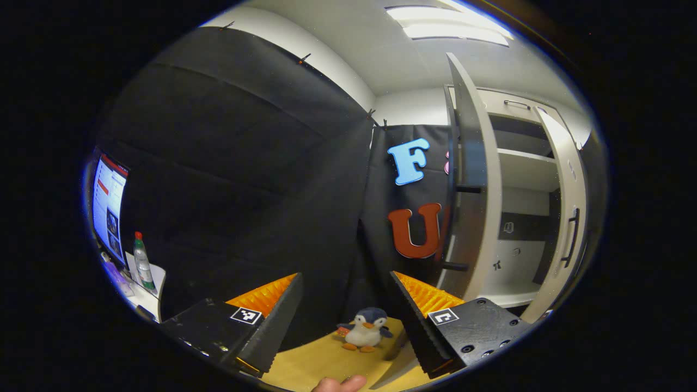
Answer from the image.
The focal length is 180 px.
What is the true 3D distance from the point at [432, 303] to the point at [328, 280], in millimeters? Looks like 797 mm.
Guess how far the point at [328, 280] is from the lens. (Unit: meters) Looks like 0.769 m.
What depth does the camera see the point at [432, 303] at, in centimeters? Roughly 8.4 cm.
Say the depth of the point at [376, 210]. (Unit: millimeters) About 964 mm.
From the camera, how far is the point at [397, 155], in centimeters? Somewhere near 100.5 cm.
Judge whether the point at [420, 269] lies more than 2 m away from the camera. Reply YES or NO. NO.
